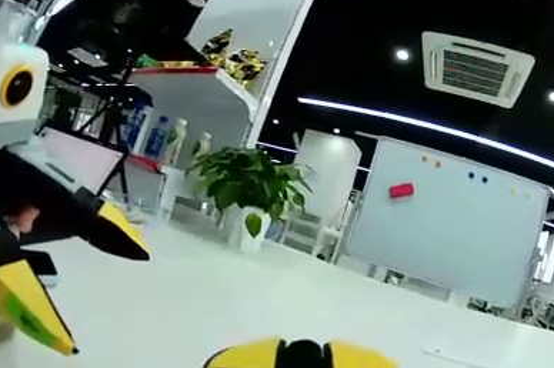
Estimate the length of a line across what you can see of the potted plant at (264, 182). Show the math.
Real size: about 26.8 cm
Opposite edges: (217, 208), (296, 165)
Size in pixels = sqrt((296 - 217)^2 + (208 - 165)^2) = 90 px
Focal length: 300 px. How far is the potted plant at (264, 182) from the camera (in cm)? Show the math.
Distance = focal length * real size / size in pixels = 300 * 26.8 / 90 = 89.3 cm
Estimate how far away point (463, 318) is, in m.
0.742
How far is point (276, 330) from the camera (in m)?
0.397
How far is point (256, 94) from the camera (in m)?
1.219
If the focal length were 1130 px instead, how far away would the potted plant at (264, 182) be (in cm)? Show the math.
Distance = focal length * real size / size in pixels = 1130 * 26.8 / 90 = 336.5 cm
